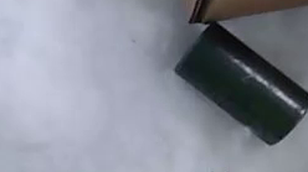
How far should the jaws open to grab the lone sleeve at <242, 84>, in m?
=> 0.018 metres
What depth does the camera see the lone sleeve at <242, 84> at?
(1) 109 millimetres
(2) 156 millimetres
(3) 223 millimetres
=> (2)
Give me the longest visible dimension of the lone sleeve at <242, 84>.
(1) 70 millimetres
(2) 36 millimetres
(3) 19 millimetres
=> (2)
